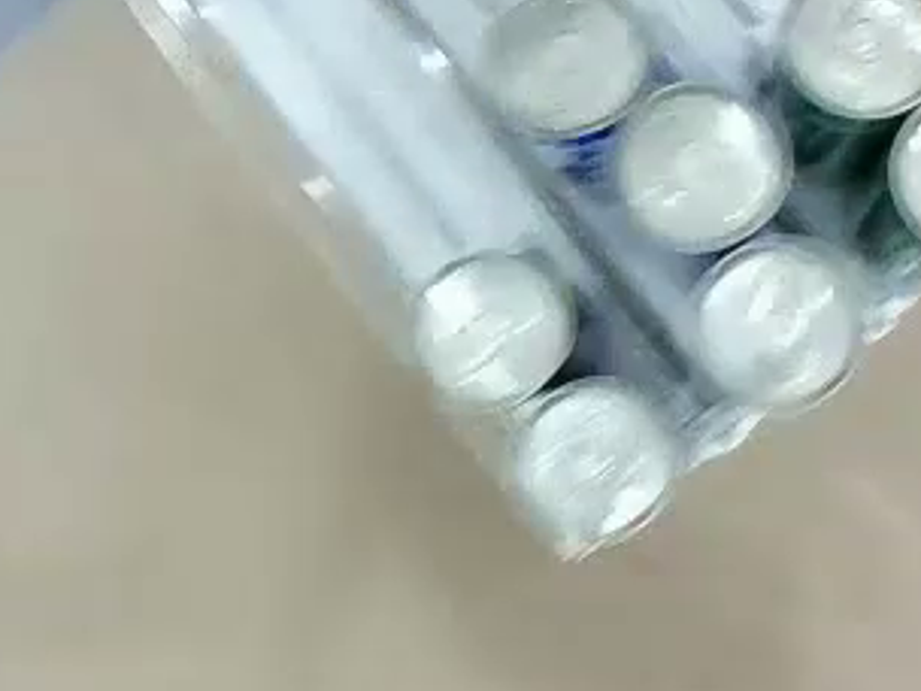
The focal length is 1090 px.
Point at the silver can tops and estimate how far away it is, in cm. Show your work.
Position in the image: (701, 162)
Endpoints: (648, 104), (751, 235)
Apparent size = √((751 - 648)² + (235 - 104)²) = 167 px
Physical size ≈ 5.0 cm
Distance = focal length × physical size / apparent size = 1090 × 5.0 / 167 = 32.6 cm
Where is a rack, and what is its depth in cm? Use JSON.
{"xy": [359, 22], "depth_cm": 46.5}
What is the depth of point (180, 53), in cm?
48.3
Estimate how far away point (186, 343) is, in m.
0.495
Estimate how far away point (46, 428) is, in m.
0.511
